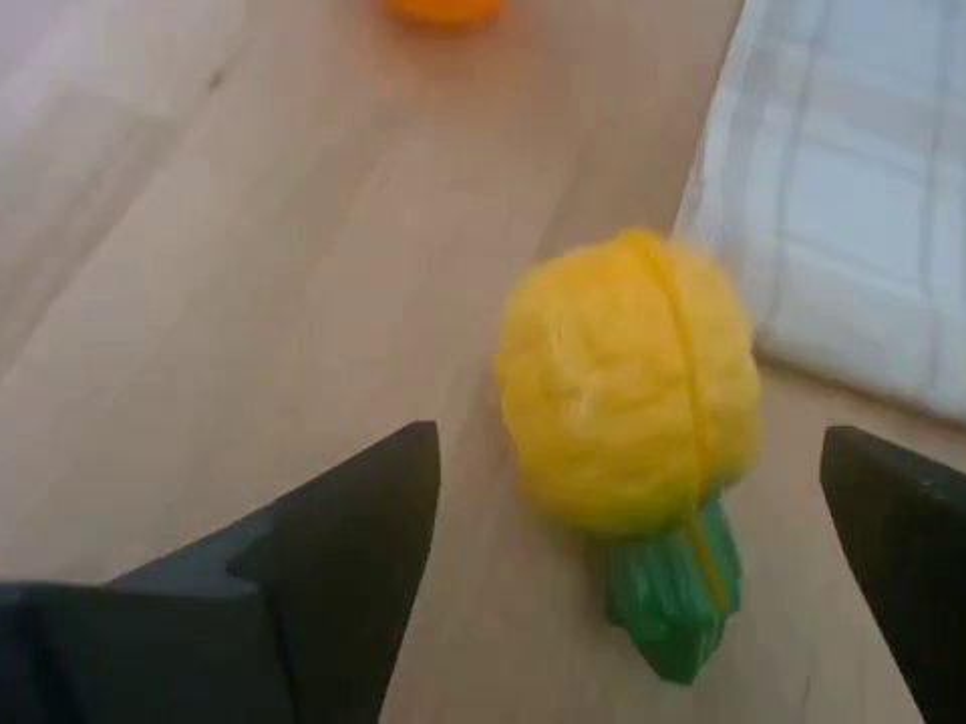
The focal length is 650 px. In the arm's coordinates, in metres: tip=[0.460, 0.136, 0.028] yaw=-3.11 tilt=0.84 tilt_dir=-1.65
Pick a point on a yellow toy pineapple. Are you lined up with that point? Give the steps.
Yellow toy pineapple: pixel (628, 395)
Spot straight below the gripper: (623, 468)
Gap right in the image ≈ 0.000 m
Gap up in the image ≈ 0.009 m
Image right, in the arm's axes = (cos(yaw), sin(yaw)) = (cos(-3.11), sin(-3.11)) = (-1.000, -0.032)
Image up, in the arm's axes = (-sin(yaw), cos(yaw)) = (0.032, -1.000)
Move = gap right × image right + gap up × image up = 0.000 × (-1.000, -0.032) + 0.009 × (0.032, -1.000) = (0.000, -0.009) m
New position = tip + move = (0.460, 0.136) + (0.000, -0.009) = (0.460, 0.127) m
Distance to move = √(0.000² + (-0.009)²) = 0.009 m
Lined up (within 0.02 m)? 0.009 < 0.02, so yes
